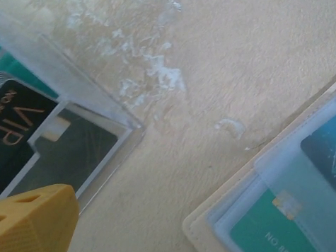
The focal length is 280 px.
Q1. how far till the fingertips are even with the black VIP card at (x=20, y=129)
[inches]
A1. ~1.0 in

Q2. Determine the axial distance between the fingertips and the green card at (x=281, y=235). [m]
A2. ~0.011 m

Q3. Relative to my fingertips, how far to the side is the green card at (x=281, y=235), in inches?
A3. Right: 1.2 in

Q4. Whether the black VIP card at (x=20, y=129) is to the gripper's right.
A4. No

